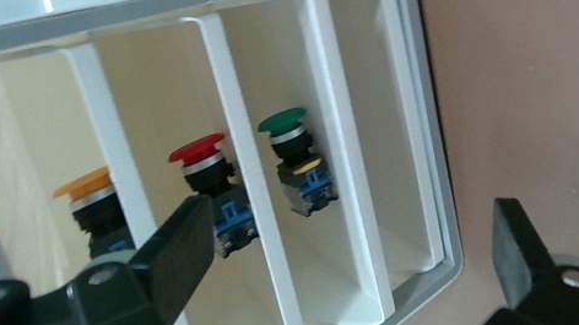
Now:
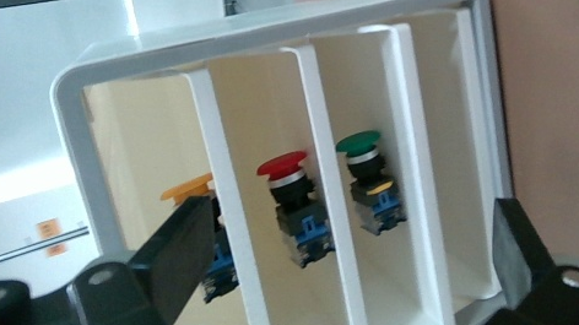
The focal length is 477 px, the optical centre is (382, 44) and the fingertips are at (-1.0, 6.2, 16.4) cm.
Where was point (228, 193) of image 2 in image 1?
[127, 181]
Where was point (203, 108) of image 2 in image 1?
[89, 88]
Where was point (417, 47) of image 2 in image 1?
[336, 13]
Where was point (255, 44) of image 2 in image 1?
[148, 14]
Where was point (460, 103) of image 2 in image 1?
[387, 72]
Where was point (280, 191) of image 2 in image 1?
[195, 178]
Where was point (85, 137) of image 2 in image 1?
out of view
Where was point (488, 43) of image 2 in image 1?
[412, 7]
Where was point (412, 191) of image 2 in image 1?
[342, 168]
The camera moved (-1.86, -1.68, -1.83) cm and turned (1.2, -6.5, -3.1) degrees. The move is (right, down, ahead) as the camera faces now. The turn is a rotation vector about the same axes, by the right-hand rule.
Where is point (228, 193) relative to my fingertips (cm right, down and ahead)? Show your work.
Match in image 1: (127, 181)
Lens distortion: small
Corrected for the turn = (127, 181) rotated by (-1.2, 6.5, 3.1) degrees = (185, 172)
Disparity in x = 185 - 228 = -43 px
Pixels from centre = 185 - 382 = -197 px
Depth = (focal length * move right - pixels from centre * move ahead) / disparity = (477 * (-1.86) - (-197) * (-1.83)) / (-43) = (-887.22 - 360.51) / (-43) = -1247.73 / (-43) = 29.0 cm
Right of the camera = (x - centre x) * depth / focal length = (228 - 382) * 29.0 / 477 = -9.4 cm
Down from the camera = (y - centre y) * depth / focal length = (193 - 44) * 29.0 / 477 = 9.1 cm
Offset = (right, down, depth) - fingertips = (-9.4, 9.1, 29.0) - (-1.0, 6.2, 16.4) = (-8.4, 2.9, 12.6) cm
If I closed now, would that point be between the fingertips? no
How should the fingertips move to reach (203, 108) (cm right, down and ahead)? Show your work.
Match in image 1: (89, 88)
Lens distortion: small
Corrected for the turn = (89, 88) rotated by (-1.2, 6.5, 3.1) degrees = (156, 82)
Disparity in x = 156 - 203 = -47 px
Pixels from centre = 156 - 382 = -226 px
Depth = (focal length * move right - pixels from centre * move ahead) / disparity = (477 * (-1.86) - (-226) * (-1.83)) / (-47) = (-887.22 - 413.58) / (-47) = -1300.8 / (-47) = 27.7 cm
Right of the camera = (x - centre x) * depth / focal length = (203 - 382) * 27.7 / 477 = -10.4 cm
Down from the camera = (y - centre y) * depth / focal length = (108 - 44) * 27.7 / 477 = 3.7 cm
Offset = (right, down, depth) - fingertips = (-10.4, 3.7, 27.7) - (-1.0, 6.2, 16.4) = (-9.4, -2.5, 11.3) cm
If I closed now, would that point be between the fingertips? no
